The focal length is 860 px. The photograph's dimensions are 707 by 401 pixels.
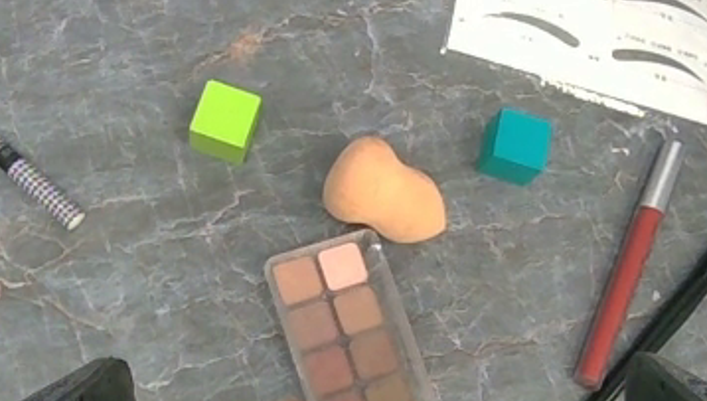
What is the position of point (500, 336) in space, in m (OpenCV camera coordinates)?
(0.068, 0.063, 0.387)

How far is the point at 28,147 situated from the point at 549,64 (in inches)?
9.82

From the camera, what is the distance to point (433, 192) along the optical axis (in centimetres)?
37.5

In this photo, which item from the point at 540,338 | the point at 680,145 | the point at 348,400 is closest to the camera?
the point at 348,400

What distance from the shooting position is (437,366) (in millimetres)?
379

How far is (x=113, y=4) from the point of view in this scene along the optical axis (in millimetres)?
401

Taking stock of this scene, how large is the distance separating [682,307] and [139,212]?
25.6 centimetres

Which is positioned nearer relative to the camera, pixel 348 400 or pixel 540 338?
pixel 348 400

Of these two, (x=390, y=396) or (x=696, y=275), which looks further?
(x=696, y=275)

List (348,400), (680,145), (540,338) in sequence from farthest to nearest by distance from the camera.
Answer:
(680,145)
(540,338)
(348,400)

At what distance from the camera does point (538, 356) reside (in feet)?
1.270

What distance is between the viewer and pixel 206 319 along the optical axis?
0.367m

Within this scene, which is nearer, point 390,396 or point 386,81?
point 390,396

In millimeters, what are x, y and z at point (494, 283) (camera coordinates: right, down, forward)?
(66, 39, 394)

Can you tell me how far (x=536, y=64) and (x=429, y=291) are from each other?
0.130 meters

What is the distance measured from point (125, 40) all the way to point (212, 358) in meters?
0.150

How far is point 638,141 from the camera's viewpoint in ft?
1.412

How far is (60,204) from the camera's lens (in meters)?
0.364

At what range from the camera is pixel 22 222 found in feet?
1.199

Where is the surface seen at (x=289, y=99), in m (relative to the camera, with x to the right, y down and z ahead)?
(-0.029, -0.046, 0.403)

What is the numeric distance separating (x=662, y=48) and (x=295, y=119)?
19.9 cm

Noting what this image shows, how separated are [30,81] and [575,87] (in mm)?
258

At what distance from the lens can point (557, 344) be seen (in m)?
0.390
